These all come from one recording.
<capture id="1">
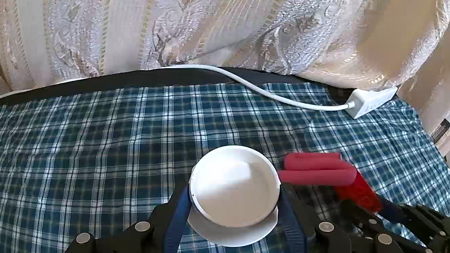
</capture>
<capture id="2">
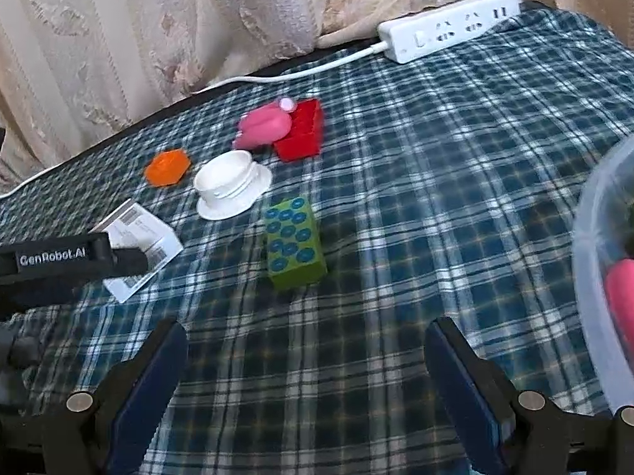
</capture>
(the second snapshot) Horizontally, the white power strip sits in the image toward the right.
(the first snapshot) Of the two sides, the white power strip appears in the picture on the right.
